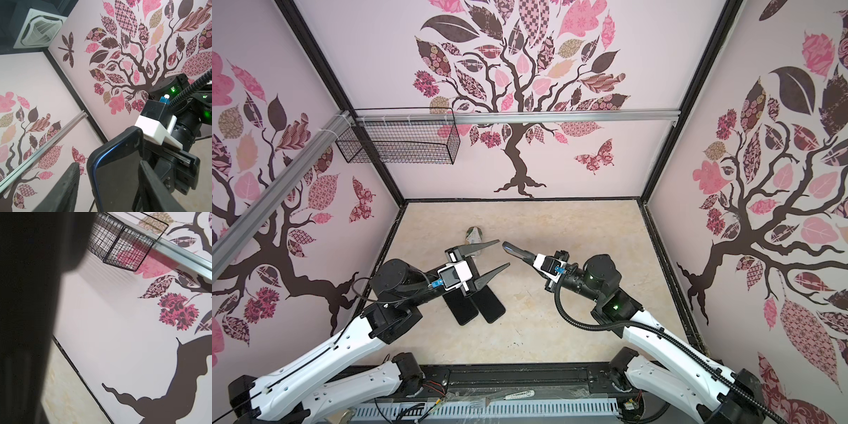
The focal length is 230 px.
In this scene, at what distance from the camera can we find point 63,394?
2.097 ft

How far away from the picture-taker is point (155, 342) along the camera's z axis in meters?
0.69

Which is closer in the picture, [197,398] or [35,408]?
[35,408]

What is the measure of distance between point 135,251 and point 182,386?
323 mm

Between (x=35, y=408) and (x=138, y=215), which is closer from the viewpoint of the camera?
(x=35, y=408)

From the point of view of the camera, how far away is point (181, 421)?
26.25 inches

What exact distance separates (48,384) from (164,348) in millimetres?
302

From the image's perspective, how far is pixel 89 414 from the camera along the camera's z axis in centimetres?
65.0

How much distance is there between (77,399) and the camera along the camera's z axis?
0.66 meters

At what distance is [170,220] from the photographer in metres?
0.66

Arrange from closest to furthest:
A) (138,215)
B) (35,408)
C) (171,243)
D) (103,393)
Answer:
(35,408), (171,243), (138,215), (103,393)

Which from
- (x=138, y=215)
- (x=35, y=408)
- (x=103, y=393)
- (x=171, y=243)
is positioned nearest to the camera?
(x=35, y=408)

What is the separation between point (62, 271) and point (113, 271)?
72.6 centimetres

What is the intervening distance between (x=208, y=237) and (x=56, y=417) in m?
0.52

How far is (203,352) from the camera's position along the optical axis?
645 millimetres

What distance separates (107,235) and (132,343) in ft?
0.98

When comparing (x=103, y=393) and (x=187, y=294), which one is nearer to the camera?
(x=187, y=294)

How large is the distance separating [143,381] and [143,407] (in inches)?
2.31

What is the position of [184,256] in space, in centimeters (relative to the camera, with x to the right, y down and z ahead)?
(16.8, -13.8, 61.9)

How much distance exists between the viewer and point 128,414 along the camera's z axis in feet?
2.36

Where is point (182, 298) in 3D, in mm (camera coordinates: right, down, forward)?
(167, -52, 661)

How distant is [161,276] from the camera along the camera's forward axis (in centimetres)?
68.3

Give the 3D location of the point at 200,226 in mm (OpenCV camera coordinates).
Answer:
(206, -206, 631)
